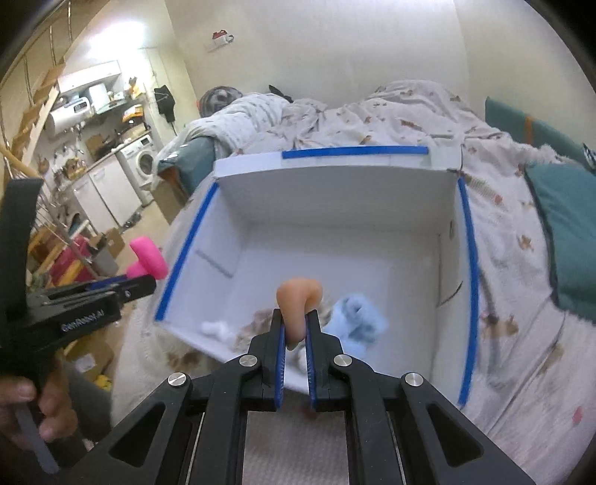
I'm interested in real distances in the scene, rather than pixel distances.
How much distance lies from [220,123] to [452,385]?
0.886 meters

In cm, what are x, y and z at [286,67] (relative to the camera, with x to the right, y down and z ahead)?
(-6.6, -132.3, 117.9)

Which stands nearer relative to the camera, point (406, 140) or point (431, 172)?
point (431, 172)

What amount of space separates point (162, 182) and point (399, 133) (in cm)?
99.0

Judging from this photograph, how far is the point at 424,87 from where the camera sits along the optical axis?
82.7cm

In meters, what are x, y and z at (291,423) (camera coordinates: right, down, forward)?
(-0.005, 0.194, 0.220)

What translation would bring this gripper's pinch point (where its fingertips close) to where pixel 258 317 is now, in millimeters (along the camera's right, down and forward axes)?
(-48, 37, 147)

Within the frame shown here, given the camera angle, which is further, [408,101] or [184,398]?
[408,101]

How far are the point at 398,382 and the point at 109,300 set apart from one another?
0.509 ft

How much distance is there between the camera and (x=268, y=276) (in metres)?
0.356

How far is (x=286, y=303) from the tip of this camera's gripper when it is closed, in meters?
0.026

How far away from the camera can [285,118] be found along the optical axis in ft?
3.583

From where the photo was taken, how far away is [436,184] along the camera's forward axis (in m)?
0.215

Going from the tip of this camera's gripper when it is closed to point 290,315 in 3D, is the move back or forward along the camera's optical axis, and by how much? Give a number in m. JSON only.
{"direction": "back", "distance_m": 0.023}

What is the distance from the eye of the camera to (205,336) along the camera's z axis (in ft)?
0.974

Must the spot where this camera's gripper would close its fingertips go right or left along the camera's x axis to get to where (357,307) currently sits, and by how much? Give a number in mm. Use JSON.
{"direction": "right", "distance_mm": 63}

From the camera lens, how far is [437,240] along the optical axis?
28.5 centimetres

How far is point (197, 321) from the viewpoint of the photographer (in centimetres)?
30.9

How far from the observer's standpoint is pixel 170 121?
2.498m

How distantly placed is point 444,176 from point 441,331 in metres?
0.176

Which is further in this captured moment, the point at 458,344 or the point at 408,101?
the point at 408,101

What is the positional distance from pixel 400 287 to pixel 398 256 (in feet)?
0.149

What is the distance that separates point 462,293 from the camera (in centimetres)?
16.9

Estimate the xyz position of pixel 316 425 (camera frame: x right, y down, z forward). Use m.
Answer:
(0.024, 0.192, 0.213)

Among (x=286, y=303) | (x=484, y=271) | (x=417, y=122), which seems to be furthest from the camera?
(x=417, y=122)

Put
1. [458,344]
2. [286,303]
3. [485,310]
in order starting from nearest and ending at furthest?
1. [286,303]
2. [458,344]
3. [485,310]

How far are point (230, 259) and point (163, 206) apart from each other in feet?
2.612
